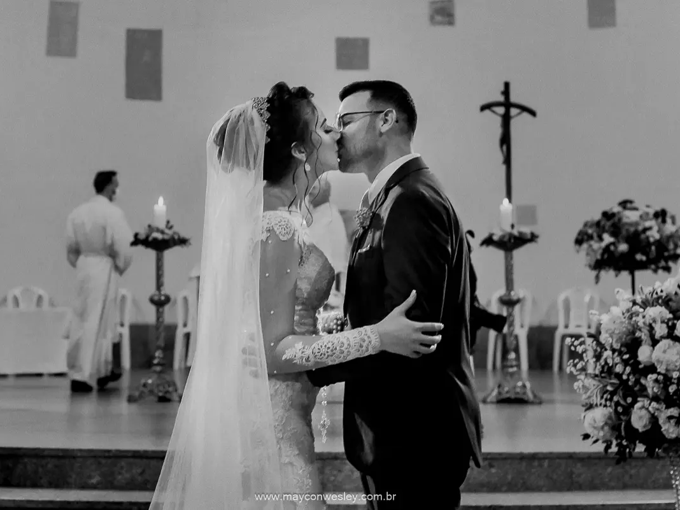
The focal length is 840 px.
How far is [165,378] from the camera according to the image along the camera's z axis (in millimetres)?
6248

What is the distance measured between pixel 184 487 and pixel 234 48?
8.09 m

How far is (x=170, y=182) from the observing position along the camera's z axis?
9717mm

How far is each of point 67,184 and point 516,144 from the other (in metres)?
5.20

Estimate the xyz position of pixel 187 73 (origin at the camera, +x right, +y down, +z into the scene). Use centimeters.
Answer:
(-180, -214, 985)

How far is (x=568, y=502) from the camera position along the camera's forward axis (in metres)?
3.69

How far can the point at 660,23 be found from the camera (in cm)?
969

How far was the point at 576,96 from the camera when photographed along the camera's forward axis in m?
9.74

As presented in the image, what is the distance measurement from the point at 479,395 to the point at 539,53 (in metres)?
4.91

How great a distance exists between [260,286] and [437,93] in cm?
782

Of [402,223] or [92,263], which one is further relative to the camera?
[92,263]

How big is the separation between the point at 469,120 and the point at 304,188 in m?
7.61

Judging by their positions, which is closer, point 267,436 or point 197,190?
point 267,436

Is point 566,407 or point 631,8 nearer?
point 566,407

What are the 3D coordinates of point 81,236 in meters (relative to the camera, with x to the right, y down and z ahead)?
(-2.27, -0.16, 7.32)

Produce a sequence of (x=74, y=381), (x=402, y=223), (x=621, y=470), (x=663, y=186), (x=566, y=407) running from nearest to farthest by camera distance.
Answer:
(x=402, y=223), (x=621, y=470), (x=566, y=407), (x=74, y=381), (x=663, y=186)

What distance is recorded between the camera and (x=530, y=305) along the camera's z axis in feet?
30.4

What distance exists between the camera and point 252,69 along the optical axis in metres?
9.91

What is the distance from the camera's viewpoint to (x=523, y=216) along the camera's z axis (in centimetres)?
970

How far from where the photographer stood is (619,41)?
973cm

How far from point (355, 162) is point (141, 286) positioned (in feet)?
24.6

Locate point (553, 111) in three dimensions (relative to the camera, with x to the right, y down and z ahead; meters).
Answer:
(2.47, -1.66, 9.75)

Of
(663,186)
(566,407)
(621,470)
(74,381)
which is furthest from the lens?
(663,186)
